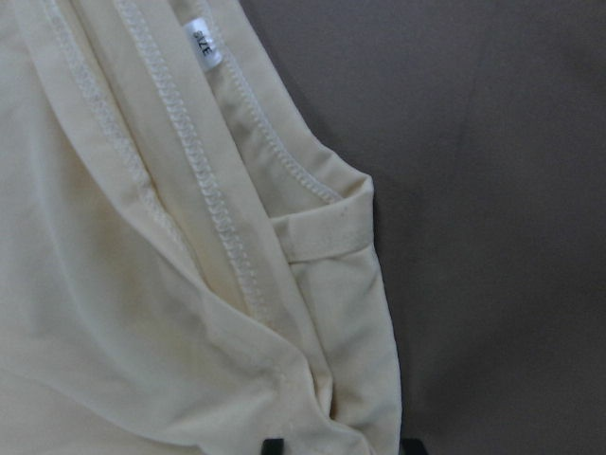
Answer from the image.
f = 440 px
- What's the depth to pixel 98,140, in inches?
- The distance from the camera to pixel 98,140 is 6.6 inches.
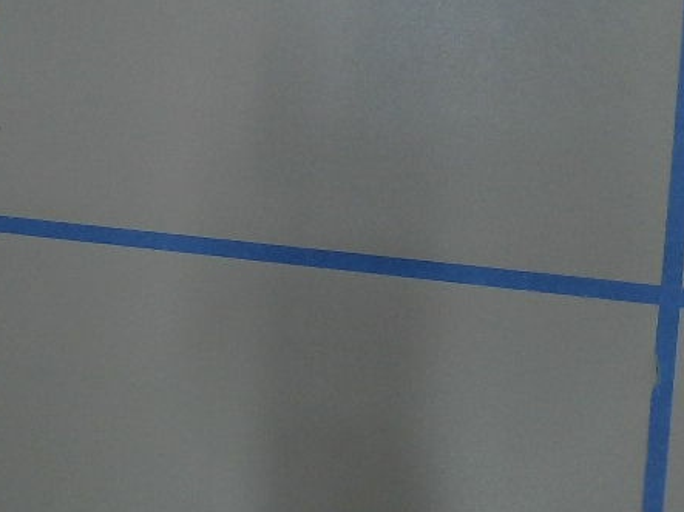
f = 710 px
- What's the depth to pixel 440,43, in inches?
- The distance from the camera to pixel 440,43 is 15.3 inches.
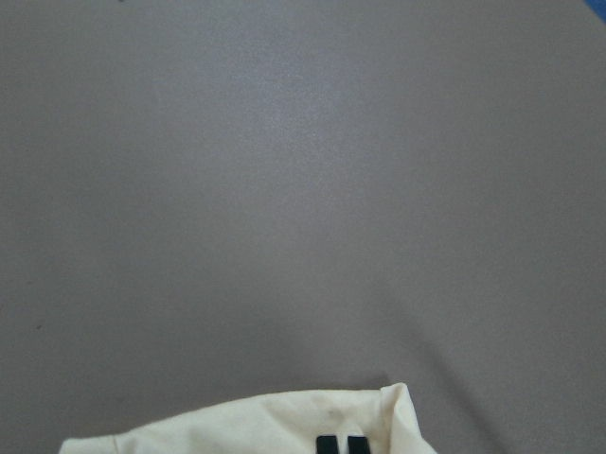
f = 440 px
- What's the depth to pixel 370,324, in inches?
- The distance from the camera to pixel 370,324 is 7.8 inches.
